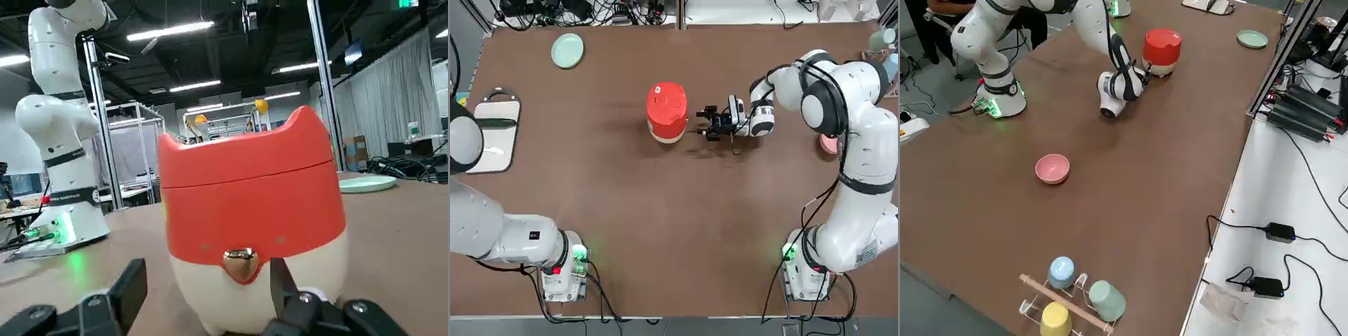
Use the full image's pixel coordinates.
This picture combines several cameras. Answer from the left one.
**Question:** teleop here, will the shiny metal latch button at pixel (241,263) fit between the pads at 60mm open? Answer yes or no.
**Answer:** Yes.

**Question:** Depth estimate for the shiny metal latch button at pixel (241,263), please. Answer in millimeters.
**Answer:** The shiny metal latch button at pixel (241,263) sits 191mm from the camera.

